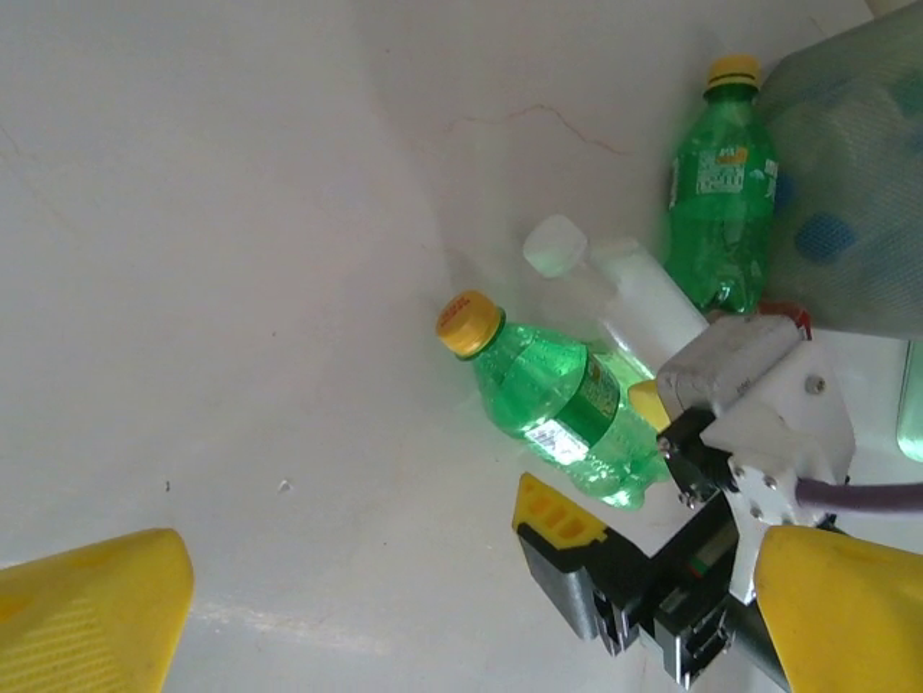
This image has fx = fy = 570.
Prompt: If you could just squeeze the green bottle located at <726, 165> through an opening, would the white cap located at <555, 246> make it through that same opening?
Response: yes

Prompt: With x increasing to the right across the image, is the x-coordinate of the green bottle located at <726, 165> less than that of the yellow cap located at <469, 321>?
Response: no

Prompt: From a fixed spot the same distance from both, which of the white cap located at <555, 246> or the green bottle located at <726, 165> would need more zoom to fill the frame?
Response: the white cap

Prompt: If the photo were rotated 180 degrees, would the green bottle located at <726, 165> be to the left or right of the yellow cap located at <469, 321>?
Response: left

